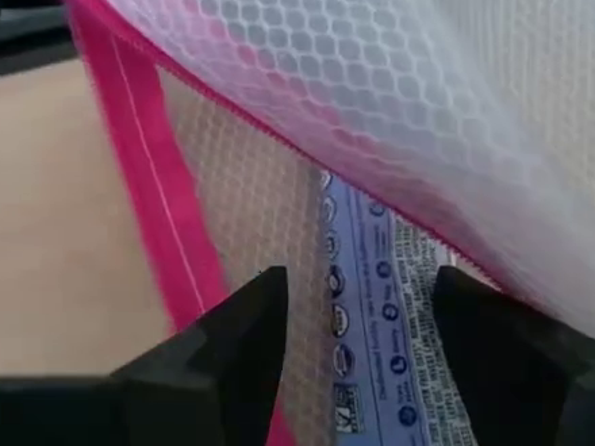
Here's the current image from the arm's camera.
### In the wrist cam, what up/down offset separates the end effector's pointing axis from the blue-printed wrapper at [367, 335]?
The vertical component of the blue-printed wrapper at [367, 335]'s offset from the gripper axis, in the wrist image, is 0.4 inches down.

